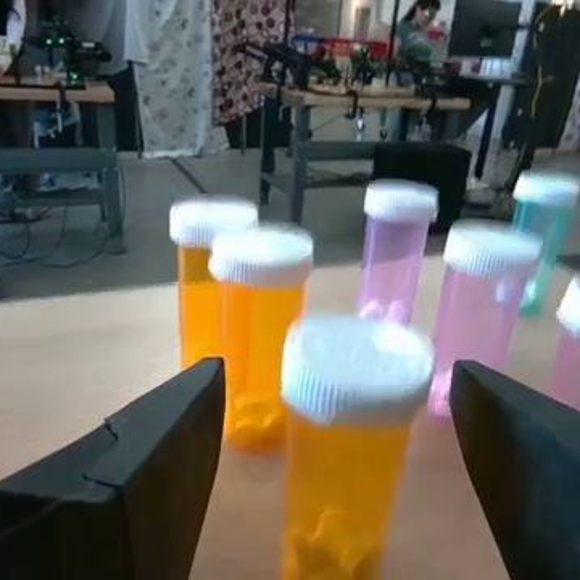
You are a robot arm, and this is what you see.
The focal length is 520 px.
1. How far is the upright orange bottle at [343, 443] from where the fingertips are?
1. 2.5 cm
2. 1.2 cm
1
